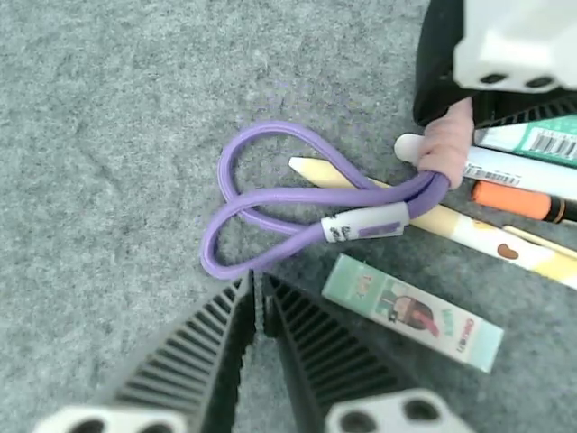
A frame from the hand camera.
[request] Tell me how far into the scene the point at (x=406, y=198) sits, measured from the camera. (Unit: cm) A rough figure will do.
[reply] roughly 14 cm
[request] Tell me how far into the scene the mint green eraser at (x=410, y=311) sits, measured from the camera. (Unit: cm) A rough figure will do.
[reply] roughly 14 cm
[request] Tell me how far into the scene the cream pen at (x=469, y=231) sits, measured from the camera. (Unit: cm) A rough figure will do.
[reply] roughly 15 cm
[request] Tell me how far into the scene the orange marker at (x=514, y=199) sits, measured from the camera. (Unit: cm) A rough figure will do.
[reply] roughly 16 cm
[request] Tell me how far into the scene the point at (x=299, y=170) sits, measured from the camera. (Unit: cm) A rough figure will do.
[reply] roughly 17 cm
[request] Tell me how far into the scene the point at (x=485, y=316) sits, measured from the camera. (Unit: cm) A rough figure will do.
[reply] roughly 15 cm
